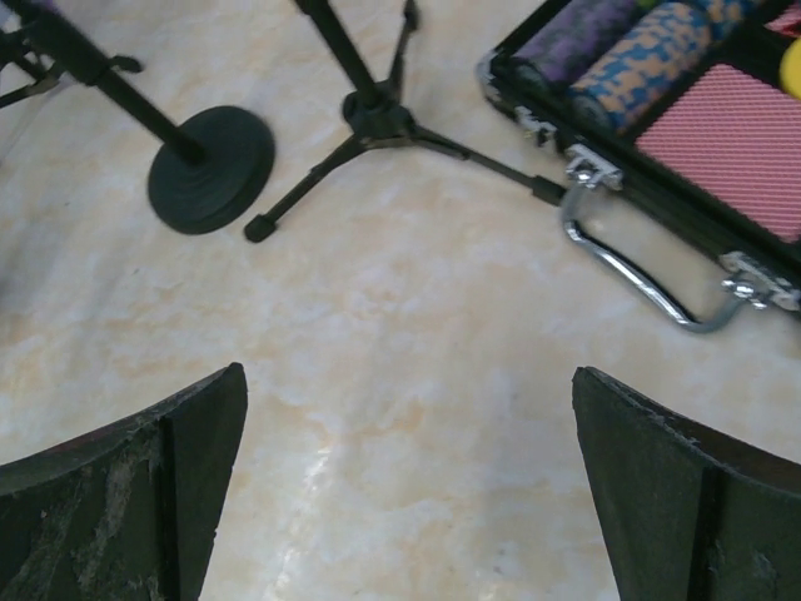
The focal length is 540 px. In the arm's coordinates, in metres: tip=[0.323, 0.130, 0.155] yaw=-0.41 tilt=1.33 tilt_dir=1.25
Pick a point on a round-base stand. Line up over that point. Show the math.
Round-base stand: at (203, 194)
Where the gripper would land: (508, 461)
Gap right in the image ≈ -0.206 m
Gap up in the image ≈ 0.196 m
Image right, in the arm's axes = (cos(yaw), sin(yaw)) = (cos(-0.41), sin(-0.41)) = (0.917, -0.399)
Image up, in the arm's axes = (-sin(yaw), cos(yaw)) = (0.399, 0.917)
Move = gap right * image right + gap up * image up = -0.206 * (0.917, -0.399) + 0.196 * (0.399, 0.917) = (-0.111, 0.262) m
Target = tip + move = (0.323, 0.130) + (-0.111, 0.262) = (0.212, 0.392) m
Length of the move = sqrt((-0.111)^2 + 0.262^2) = 0.285 m
Lined up before moving (within 0.02 m)? 0.285 >= 0.02, so no
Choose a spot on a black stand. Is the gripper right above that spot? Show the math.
Black stand: at (377, 115)
Where the gripper would land: (508, 461)
Gap right in the image ≈ -0.056 m
Gap up in the image ≈ 0.198 m
Image right, in the arm's axes = (cos(yaw), sin(yaw)) = (cos(-0.41), sin(-0.41)) = (0.917, -0.399)
Image up, in the arm's axes = (-sin(yaw), cos(yaw)) = (0.399, 0.917)
Move = gap right * image right + gap up * image up = -0.056 * (0.917, -0.399) + 0.198 * (0.399, 0.917) = (0.028, 0.204) m
Target = tip + move = (0.323, 0.130) + (0.028, 0.204) = (0.351, 0.334) m
Length of the move = sqrt(0.028^2 + 0.204^2) = 0.206 m
Lined up (within 0.02 m)? 0.206 >= 0.02, so no
